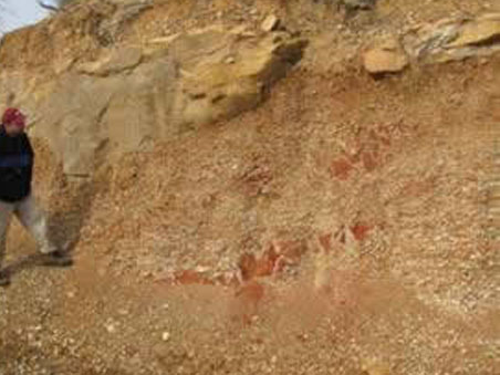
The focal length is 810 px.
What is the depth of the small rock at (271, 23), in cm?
753.9
